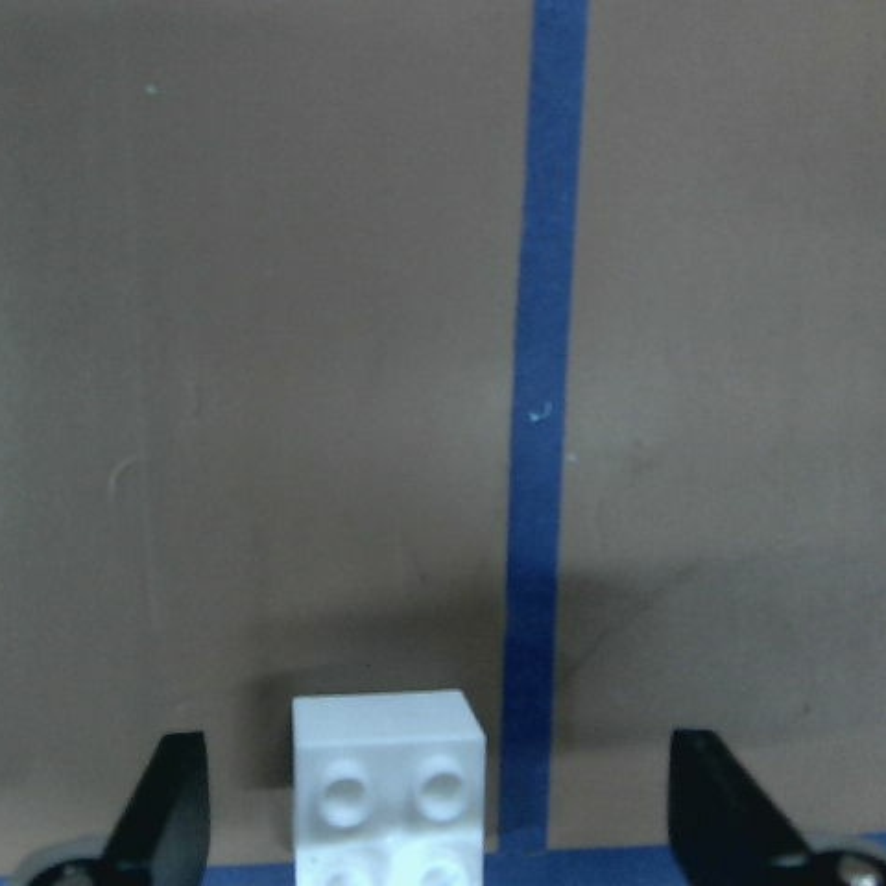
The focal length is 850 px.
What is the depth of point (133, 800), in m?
0.125
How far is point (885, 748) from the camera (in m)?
0.181
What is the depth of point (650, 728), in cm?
17.4
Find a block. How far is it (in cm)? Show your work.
Pixel: (386, 761)
Opposite edges: (294, 788), (482, 788)
Size in pixels = 482 - 294 = 188 px
Physical size ~ 3.3 cm
Depth = focal length * physical size / size in pixels = 850 * 3.3 / 188 = 14.9 cm
